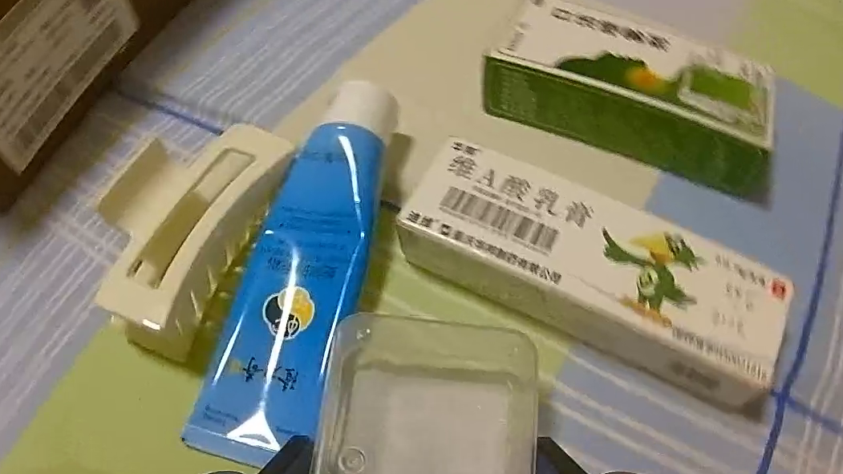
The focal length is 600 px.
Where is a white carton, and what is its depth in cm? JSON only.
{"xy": [567, 256], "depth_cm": 17.8}
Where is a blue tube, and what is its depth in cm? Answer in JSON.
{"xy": [309, 260], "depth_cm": 19.6}
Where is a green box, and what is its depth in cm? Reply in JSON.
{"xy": [634, 90], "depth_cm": 20.4}
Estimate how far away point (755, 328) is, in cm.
16.3
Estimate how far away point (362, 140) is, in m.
0.207
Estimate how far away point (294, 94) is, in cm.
25.4
